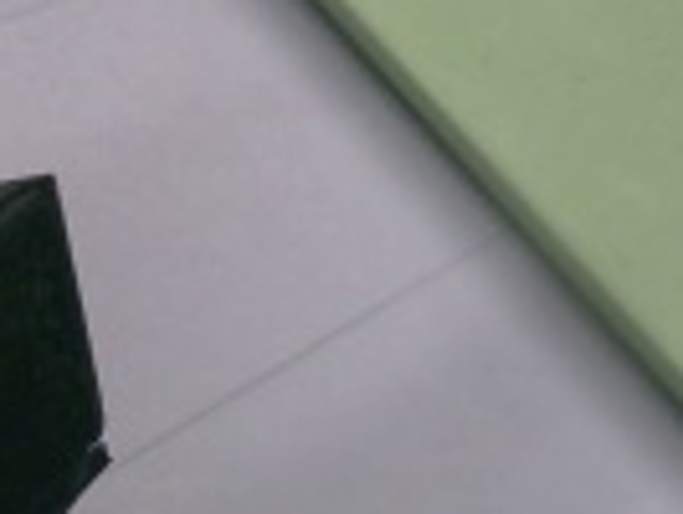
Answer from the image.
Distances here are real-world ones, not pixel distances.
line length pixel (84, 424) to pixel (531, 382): 12 cm.
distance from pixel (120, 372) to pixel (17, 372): 11 cm.
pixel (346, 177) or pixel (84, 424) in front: Pixel (84, 424).
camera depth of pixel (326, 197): 22 cm.
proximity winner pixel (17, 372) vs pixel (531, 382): Pixel (17, 372).
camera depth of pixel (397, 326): 21 cm.
